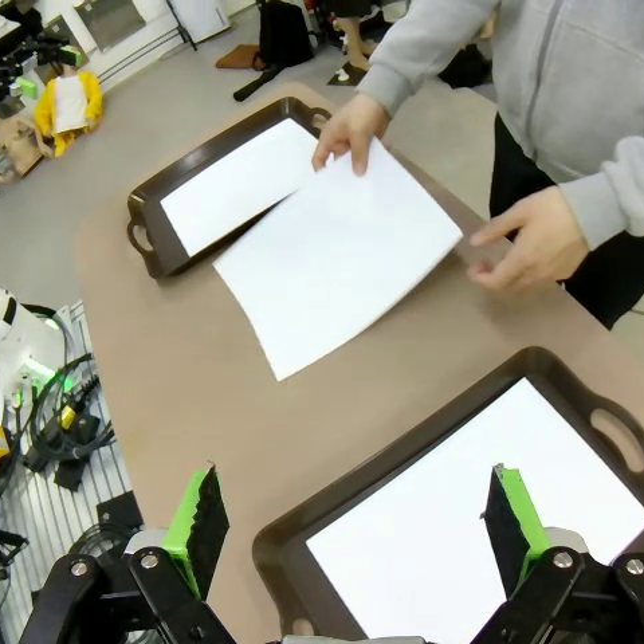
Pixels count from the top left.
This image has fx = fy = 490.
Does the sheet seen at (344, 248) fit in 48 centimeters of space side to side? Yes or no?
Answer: yes
